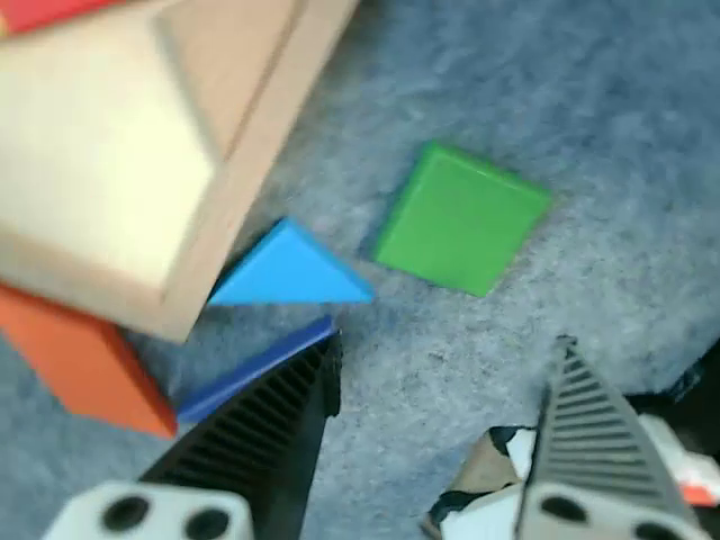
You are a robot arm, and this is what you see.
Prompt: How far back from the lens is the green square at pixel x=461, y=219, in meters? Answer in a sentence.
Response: In camera coordinates, the green square at pixel x=461, y=219 has a depth of 0.132 meters.

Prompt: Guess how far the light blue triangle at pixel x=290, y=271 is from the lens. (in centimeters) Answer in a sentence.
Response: The camera sees the light blue triangle at pixel x=290, y=271 at a depth of 14.0 centimeters.

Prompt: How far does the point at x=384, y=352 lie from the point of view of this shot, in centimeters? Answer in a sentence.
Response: From the viewpoint of this photo, the point at x=384, y=352 is 16.9 centimeters away.

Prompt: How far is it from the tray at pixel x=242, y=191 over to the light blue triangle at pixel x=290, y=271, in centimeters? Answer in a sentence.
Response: A straight line from the tray at pixel x=242, y=191 to the light blue triangle at pixel x=290, y=271 would be 2.6 centimeters long.

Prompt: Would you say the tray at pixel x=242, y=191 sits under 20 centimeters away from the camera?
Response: yes

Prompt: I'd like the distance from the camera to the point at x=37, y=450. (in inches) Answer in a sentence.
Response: The distance between the lens and the point at x=37, y=450 is 7.6 inches.

